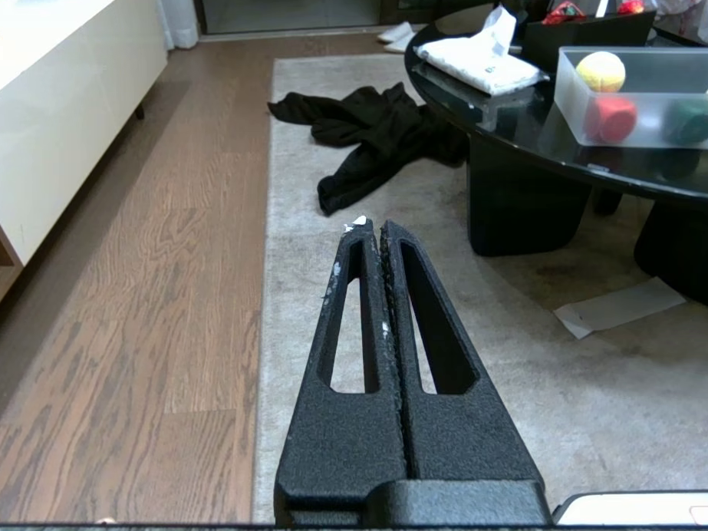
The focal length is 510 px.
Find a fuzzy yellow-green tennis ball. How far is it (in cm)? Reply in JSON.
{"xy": [601, 67], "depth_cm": 65.3}
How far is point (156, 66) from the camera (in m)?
1.710
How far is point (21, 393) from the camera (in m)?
0.907
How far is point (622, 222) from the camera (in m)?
1.192
